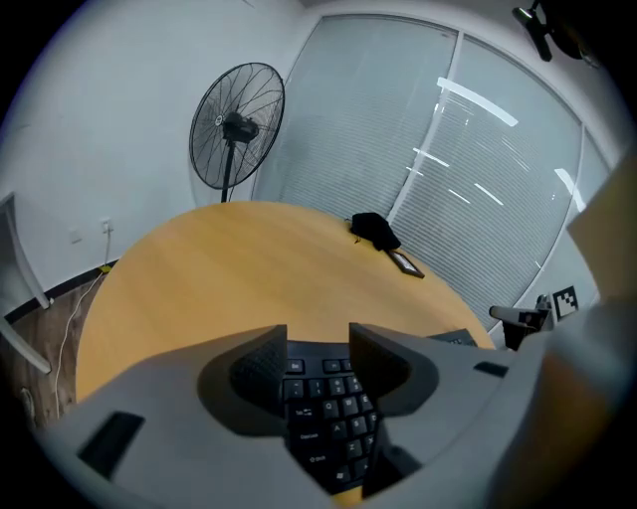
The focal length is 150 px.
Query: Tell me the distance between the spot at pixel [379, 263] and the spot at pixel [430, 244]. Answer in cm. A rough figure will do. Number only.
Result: 53
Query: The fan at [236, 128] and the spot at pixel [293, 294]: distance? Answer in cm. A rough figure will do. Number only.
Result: 94
